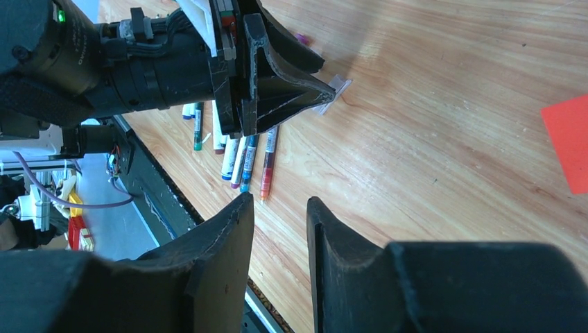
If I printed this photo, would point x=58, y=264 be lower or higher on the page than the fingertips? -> Lower
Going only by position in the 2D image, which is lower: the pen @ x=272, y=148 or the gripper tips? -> The gripper tips
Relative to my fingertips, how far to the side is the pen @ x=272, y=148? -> Left 0.014 meters
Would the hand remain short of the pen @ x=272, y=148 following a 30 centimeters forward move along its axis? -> No
